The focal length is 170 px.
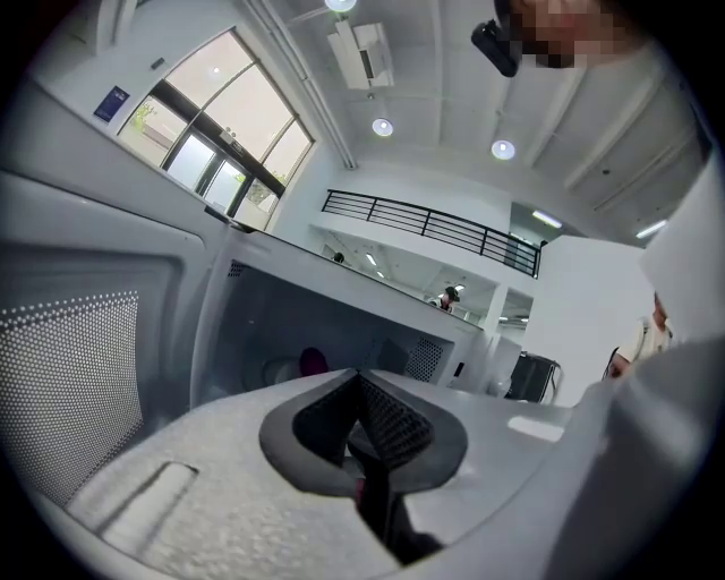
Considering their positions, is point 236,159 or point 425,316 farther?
point 236,159

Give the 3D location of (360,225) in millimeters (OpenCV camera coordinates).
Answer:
(10, -1571, 4124)

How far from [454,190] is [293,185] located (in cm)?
383.5

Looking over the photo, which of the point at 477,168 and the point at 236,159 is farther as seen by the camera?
the point at 477,168

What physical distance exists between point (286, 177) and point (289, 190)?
0.41m

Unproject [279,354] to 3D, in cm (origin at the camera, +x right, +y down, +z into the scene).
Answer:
(-17.3, 14.0, 33.3)

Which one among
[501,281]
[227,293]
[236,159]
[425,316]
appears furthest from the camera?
[501,281]

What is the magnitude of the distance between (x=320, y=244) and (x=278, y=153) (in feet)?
8.76

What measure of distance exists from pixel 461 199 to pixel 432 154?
158.1 cm

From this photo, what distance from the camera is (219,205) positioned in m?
2.45

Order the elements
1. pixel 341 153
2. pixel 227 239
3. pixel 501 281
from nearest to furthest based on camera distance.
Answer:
pixel 227 239
pixel 501 281
pixel 341 153

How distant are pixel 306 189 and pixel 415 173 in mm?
2806

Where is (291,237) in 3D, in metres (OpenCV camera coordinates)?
(-1.692, -1.272, 3.963)

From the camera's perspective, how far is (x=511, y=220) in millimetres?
3327

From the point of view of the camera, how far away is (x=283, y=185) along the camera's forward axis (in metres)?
3.48

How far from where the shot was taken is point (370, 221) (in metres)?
4.06

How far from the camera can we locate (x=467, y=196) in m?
3.44

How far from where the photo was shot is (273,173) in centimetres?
315.8

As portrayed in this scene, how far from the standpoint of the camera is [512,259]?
311.4 cm

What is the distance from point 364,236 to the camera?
4.07m

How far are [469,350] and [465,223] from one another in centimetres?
422.8

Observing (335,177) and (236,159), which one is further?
(335,177)

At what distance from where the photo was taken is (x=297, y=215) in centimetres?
388.4
